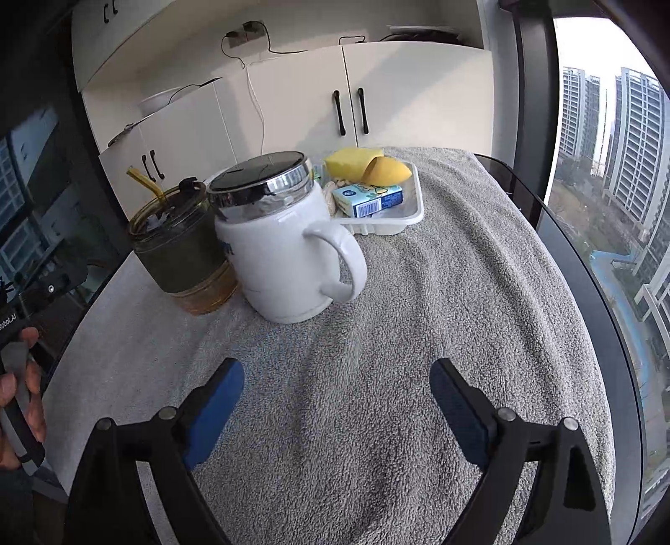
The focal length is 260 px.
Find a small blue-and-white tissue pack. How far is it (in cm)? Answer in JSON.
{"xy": [368, 201], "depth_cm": 28.8}
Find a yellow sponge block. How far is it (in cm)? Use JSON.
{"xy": [348, 161], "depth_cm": 31.7}
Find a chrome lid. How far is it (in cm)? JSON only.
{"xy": [262, 177], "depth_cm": 13.6}
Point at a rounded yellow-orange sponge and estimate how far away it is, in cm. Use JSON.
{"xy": [387, 171], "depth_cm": 28.1}
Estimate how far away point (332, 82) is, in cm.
49.3
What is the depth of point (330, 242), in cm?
15.2
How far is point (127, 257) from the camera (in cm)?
37.9
